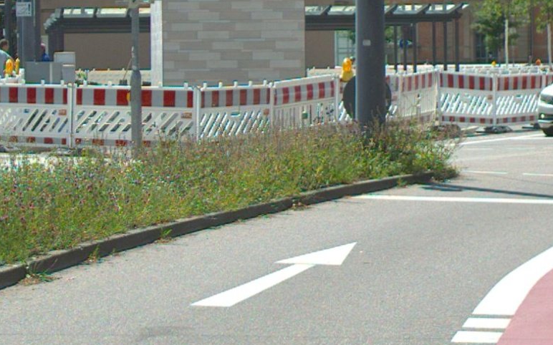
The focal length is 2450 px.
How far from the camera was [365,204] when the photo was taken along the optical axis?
24.1 metres

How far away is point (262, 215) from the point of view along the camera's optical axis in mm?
21758

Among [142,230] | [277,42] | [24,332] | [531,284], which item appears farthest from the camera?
[277,42]

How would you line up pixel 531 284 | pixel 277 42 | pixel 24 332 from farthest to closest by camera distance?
pixel 277 42 > pixel 531 284 > pixel 24 332

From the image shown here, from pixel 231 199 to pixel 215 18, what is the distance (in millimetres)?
25041

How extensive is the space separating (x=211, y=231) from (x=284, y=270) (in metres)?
2.98

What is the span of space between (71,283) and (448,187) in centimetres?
1108

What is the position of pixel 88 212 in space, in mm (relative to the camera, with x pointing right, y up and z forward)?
(-1386, -295, 18078)

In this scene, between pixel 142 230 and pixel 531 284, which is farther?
pixel 142 230

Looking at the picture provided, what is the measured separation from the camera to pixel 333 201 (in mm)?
23824

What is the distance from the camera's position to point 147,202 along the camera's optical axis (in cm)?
1916

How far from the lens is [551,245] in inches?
788

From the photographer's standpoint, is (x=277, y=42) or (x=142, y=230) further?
(x=277, y=42)

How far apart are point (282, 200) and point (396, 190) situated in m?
3.30

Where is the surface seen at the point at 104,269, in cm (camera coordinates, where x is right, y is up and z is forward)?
(-121, -68, 1729)

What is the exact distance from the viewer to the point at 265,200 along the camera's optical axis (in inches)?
870

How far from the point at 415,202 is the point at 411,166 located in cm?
251

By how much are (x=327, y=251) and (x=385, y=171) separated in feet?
25.2

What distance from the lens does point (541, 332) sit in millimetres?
13928

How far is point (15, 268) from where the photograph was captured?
15859mm

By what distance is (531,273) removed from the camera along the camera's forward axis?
17.3 meters

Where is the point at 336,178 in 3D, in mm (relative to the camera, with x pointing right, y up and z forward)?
(599, -61, 24738)

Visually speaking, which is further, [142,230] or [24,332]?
[142,230]
